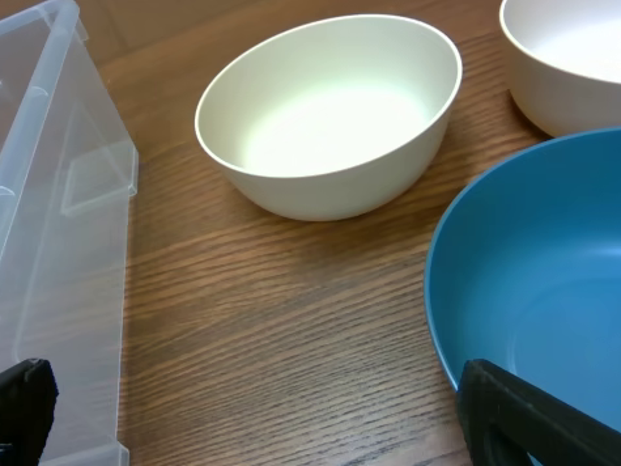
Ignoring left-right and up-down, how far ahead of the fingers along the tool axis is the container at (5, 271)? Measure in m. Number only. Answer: 0.074
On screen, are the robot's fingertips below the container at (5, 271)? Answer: yes
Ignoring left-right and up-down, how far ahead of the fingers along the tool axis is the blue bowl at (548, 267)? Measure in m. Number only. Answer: 0.115
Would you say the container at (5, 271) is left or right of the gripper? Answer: left
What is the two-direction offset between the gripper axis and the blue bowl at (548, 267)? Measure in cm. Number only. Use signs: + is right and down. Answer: [+15.1, +3.5]
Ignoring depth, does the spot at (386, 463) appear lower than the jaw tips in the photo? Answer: yes
